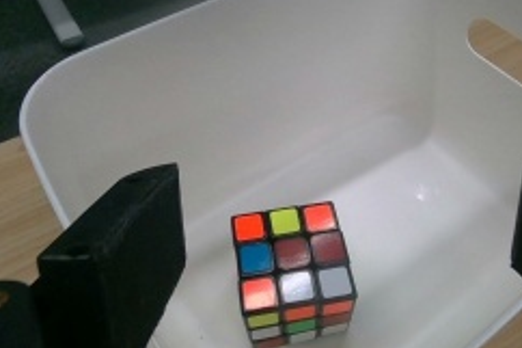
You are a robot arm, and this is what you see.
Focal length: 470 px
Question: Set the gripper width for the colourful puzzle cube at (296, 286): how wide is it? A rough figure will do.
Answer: About 0.06m

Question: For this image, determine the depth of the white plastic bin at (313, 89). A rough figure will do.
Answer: About 0.31m

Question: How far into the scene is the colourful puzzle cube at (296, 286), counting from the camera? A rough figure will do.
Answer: About 0.23m

